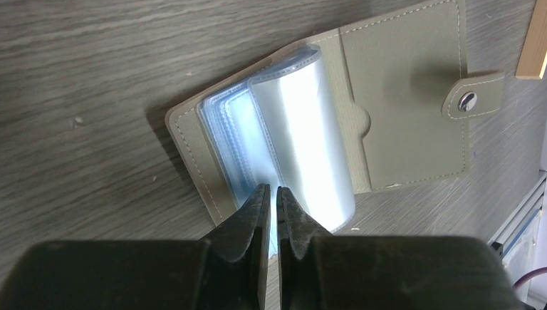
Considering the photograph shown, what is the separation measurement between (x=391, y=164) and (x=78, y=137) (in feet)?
0.51

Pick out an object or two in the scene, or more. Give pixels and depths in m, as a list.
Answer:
- card holder (409, 116): 0.164 m
- tabletop (82, 88): 0.107 m

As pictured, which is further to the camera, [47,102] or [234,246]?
[47,102]

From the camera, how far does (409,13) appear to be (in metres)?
0.14

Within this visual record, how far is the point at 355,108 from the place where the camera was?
0.546ft

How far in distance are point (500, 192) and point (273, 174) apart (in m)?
0.40

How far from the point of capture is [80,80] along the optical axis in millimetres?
107

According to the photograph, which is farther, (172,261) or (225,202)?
(225,202)

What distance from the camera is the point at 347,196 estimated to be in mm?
167

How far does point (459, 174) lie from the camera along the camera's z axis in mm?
179

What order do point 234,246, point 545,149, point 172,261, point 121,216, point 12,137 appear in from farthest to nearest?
1. point 545,149
2. point 121,216
3. point 12,137
4. point 234,246
5. point 172,261

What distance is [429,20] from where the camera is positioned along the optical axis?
0.14 meters

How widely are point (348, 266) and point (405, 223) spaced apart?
25.9 cm

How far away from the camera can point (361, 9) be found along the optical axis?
0.18 metres

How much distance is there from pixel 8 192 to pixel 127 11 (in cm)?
7.3

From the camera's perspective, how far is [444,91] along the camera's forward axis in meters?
0.16

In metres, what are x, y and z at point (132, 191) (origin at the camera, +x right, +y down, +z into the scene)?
(-0.057, 0.015, 0.124)

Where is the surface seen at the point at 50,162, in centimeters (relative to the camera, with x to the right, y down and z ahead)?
(-7.7, 0.2, 10.6)
